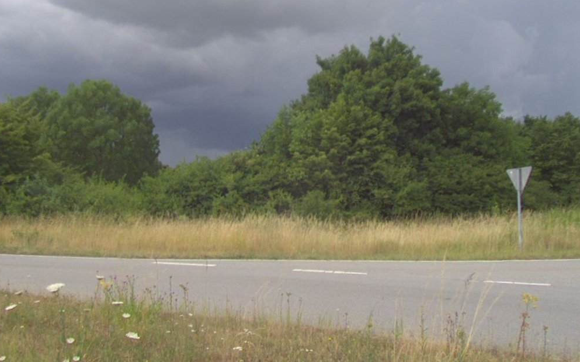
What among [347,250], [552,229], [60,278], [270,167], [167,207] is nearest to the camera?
[60,278]

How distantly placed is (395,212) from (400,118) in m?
5.64

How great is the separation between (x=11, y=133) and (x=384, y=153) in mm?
17793

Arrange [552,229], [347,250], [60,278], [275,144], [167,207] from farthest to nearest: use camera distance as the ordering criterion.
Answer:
1. [275,144]
2. [167,207]
3. [552,229]
4. [347,250]
5. [60,278]

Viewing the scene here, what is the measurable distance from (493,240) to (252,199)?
1183 centimetres

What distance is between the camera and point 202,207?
87.2 ft

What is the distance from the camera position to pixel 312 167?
27.3m

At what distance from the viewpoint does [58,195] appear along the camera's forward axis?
2512 centimetres

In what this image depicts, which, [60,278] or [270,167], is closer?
[60,278]

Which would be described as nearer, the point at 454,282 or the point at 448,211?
the point at 454,282

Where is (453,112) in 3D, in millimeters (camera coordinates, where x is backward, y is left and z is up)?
(-33228, -8914, 3645)

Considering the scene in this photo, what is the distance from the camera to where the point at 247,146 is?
3256 cm

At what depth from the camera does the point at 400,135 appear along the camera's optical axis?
1182 inches

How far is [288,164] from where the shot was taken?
2792 cm

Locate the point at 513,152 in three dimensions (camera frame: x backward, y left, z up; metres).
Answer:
(-31.58, -11.46, 1.43)

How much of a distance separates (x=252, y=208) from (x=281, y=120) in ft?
17.6

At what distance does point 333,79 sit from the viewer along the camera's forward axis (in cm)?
3292

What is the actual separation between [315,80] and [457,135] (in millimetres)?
8124

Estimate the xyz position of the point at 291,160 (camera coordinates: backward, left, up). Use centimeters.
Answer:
(-2845, -5, 97)

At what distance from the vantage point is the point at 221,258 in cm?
1413

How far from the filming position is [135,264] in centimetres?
1250

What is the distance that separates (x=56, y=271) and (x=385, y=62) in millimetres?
24476

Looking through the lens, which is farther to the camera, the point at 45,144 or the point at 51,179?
the point at 45,144
